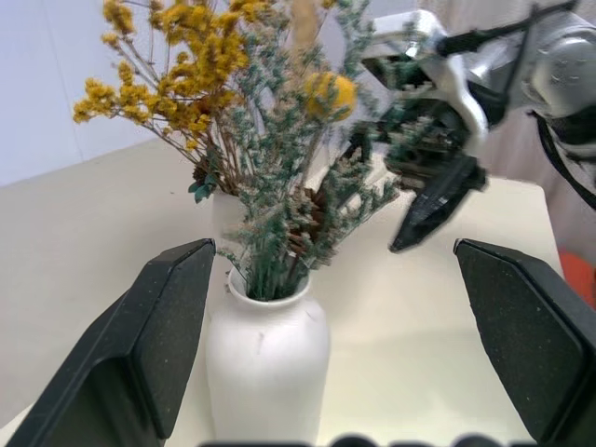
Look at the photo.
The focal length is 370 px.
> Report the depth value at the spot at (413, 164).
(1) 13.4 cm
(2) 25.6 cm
(2) 25.6 cm
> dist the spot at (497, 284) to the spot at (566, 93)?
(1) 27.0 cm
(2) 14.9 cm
(1) 27.0 cm
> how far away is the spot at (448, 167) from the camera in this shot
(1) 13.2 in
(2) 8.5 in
(2) 8.5 in
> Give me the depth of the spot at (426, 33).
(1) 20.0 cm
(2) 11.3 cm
(1) 20.0 cm
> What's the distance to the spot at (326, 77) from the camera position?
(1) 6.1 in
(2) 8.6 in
(1) 6.1 in
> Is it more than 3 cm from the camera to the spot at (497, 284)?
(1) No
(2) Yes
(2) Yes
